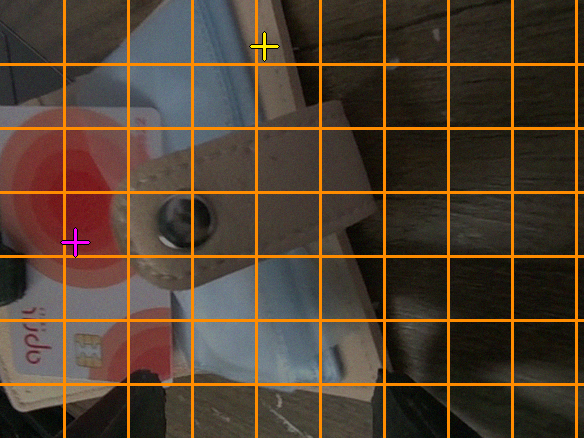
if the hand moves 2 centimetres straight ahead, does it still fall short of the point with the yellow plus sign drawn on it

Yep.

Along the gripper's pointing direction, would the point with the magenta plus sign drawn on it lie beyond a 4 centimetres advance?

Yep.

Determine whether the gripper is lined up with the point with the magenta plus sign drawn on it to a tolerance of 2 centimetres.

Nope.

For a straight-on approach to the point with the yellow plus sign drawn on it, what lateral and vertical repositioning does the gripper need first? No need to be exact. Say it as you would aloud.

Zero centimetres to the left, then six centimetres up.

